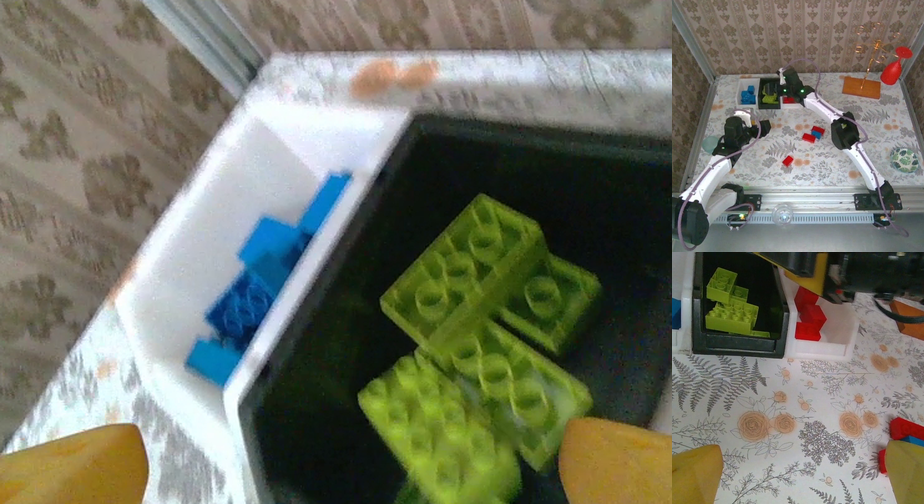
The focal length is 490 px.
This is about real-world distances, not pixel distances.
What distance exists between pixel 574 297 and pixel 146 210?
44.3 centimetres

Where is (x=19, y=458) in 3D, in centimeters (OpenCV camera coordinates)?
(-5.0, 3.2, 7.6)

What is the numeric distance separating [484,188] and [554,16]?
0.513ft

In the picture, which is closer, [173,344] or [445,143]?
[445,143]

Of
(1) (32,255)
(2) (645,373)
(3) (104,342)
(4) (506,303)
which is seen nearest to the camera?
(2) (645,373)

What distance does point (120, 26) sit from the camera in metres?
0.452

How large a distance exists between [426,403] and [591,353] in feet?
0.230

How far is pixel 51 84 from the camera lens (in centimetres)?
42.8

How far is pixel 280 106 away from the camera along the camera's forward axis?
0.889 ft

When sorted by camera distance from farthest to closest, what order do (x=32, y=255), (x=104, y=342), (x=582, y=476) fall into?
1. (x=32, y=255)
2. (x=104, y=342)
3. (x=582, y=476)

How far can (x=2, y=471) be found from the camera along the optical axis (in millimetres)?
72

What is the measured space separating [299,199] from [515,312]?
0.540 feet

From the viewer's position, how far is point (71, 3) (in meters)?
0.422

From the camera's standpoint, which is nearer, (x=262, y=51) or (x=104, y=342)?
(x=104, y=342)

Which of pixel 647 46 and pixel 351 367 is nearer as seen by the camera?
pixel 351 367

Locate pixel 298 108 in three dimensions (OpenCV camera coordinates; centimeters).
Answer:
(-2.0, -7.6, 26.0)

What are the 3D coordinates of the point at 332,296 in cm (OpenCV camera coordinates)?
(-0.1, 1.7, 18.8)

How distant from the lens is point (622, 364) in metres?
0.183

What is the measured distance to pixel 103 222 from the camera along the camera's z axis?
0.487 metres

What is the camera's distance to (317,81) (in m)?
0.409

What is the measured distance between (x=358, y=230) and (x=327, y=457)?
9.8 centimetres

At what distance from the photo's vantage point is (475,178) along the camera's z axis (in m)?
0.199

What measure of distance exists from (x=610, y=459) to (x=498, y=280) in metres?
0.116
